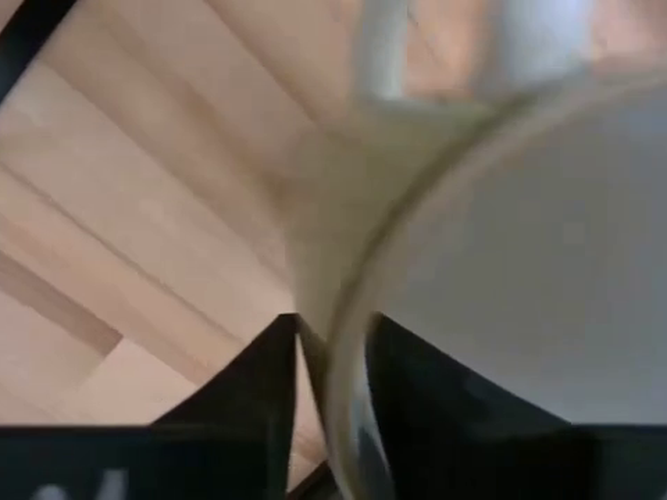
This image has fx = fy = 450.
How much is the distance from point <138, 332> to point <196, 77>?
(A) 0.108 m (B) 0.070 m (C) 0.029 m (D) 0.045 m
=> A
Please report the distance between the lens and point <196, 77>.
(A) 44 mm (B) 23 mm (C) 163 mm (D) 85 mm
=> C
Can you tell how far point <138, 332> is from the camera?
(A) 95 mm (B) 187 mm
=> B
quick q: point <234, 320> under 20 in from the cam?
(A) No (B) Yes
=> B
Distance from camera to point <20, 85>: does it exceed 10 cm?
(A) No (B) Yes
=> B
